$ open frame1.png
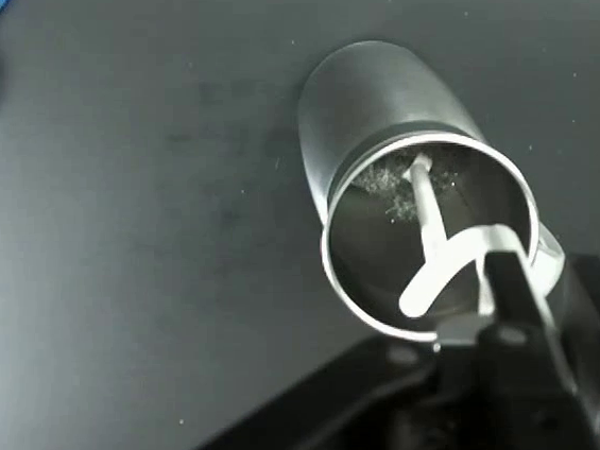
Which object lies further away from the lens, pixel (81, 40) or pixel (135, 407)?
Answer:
The more distant is pixel (135, 407).
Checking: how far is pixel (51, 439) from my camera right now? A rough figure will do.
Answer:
The depth is 0.60 meters.
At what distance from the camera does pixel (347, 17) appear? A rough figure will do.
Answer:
I'd say 0.49 meters.
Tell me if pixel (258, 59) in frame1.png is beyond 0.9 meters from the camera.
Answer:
No
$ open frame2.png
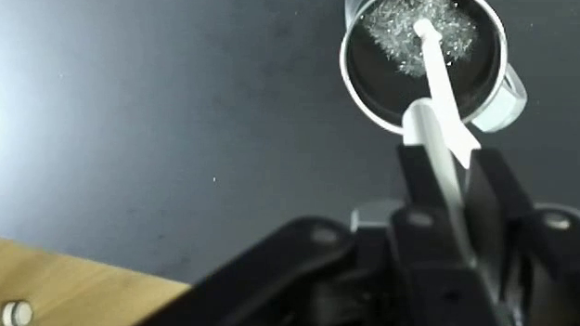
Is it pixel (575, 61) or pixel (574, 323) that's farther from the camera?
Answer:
It would be pixel (575, 61).
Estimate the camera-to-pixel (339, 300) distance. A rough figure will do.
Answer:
It's 0.12 meters away.
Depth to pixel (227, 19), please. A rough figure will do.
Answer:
About 0.59 meters.
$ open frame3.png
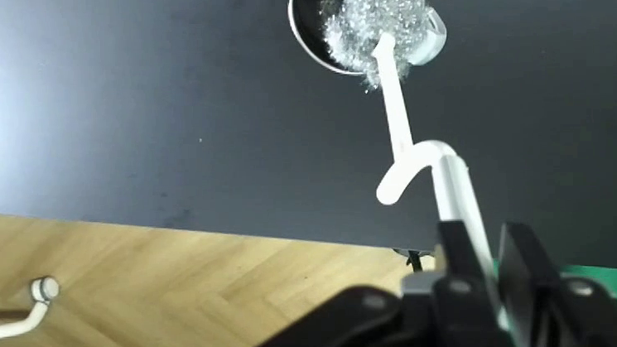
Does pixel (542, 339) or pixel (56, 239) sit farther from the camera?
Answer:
The more distant is pixel (56, 239).
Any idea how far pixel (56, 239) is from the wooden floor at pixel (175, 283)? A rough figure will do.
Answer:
I'd say 0.32 meters.
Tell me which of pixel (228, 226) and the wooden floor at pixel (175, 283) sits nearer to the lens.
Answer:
pixel (228, 226)
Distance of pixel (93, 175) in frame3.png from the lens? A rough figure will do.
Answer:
It's 0.73 meters away.
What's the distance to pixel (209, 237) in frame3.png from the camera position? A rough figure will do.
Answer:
It's roughly 1.65 meters from the lens.
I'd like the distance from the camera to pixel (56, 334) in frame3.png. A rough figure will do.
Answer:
Looks like 1.86 meters.
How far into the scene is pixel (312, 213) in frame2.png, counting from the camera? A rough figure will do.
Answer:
0.67 meters from the camera.
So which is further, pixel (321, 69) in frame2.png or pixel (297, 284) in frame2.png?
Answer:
Probably pixel (321, 69) in frame2.png.
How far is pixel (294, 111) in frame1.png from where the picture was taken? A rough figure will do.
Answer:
Close to 0.52 meters.
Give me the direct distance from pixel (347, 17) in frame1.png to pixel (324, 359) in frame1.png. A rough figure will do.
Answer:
About 0.25 meters, straight-line.
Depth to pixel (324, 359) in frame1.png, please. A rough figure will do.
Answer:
Maybe 0.58 meters.
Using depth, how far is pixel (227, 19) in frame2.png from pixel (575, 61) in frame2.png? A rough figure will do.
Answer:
I get 0.30 meters.
